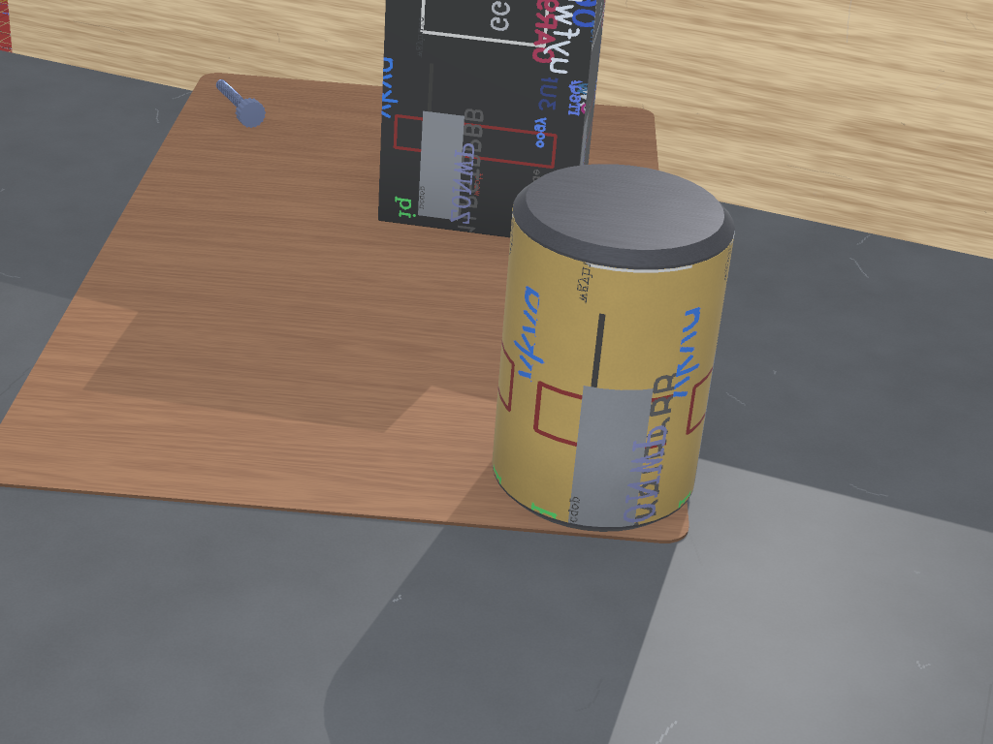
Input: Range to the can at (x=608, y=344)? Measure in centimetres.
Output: Somewhere near 52.8 cm.
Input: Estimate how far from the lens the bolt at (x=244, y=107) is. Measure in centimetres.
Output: It's about 84.7 cm away.
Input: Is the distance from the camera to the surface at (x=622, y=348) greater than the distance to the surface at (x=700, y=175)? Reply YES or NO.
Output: NO
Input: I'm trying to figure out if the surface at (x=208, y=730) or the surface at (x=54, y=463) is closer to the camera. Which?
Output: Looks like the surface at (x=208, y=730).
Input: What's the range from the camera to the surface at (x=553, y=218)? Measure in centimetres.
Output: The depth is 53.0 cm.
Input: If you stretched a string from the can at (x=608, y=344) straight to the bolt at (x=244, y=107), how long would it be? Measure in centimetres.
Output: Around 38.1 cm, point to point.
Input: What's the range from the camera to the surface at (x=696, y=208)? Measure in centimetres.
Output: 54.4 cm from the camera.
